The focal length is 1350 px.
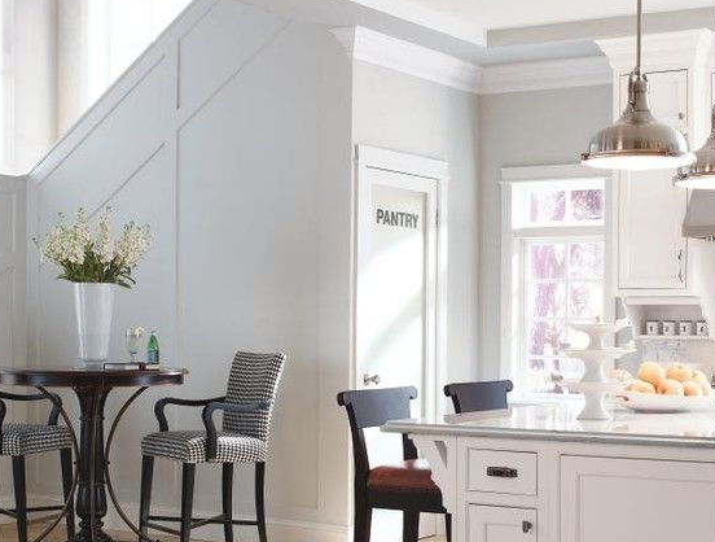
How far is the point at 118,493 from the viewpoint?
7.86m

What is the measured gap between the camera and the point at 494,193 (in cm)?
802

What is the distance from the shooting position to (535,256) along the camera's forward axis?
26.2 ft

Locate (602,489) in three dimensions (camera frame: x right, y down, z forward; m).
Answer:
(0.68, 0.60, 3.67)

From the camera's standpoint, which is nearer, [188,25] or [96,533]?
[96,533]

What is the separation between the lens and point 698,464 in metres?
3.53

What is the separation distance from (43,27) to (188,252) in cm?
314

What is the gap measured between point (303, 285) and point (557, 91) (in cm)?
196

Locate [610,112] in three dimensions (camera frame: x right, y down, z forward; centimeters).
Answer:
(140, -88, 743)

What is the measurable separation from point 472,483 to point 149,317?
4.12 m

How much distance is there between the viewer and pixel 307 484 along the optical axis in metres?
7.04

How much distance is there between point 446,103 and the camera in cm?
773

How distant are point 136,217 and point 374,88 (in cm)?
162

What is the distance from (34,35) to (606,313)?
15.5 feet

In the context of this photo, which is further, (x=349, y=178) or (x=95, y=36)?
(x=95, y=36)

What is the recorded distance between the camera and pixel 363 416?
4.45 metres

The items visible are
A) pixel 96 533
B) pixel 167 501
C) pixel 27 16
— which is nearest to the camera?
pixel 96 533

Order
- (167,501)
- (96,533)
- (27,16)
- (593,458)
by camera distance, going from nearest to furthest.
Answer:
(593,458) → (96,533) → (167,501) → (27,16)

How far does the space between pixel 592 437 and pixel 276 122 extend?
3.97 metres

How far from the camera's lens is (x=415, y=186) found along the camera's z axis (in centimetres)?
744

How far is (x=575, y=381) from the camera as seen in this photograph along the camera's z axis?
406 centimetres

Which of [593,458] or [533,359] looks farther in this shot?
[533,359]

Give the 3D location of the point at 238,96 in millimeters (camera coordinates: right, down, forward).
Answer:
(-632, -933, 7393)
